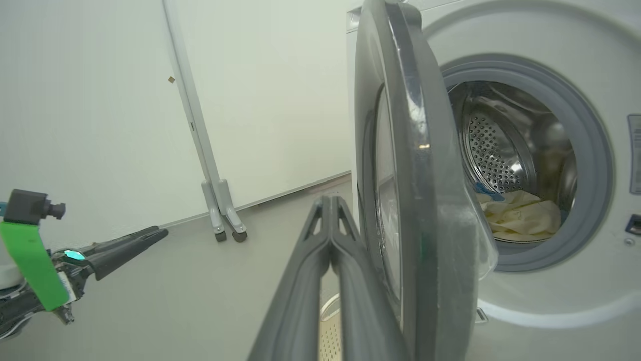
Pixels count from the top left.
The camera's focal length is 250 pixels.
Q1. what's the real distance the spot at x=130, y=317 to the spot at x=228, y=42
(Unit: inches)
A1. 36.0 inches.

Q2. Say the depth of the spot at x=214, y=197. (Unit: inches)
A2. 40.2 inches.

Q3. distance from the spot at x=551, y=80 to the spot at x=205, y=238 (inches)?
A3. 41.9 inches.

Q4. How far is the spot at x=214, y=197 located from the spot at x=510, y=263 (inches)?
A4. 38.5 inches.

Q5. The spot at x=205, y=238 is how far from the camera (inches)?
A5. 38.7 inches.

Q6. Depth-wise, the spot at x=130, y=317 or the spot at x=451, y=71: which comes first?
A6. The spot at x=451, y=71.

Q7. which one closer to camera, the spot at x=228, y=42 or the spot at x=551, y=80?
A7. The spot at x=551, y=80.

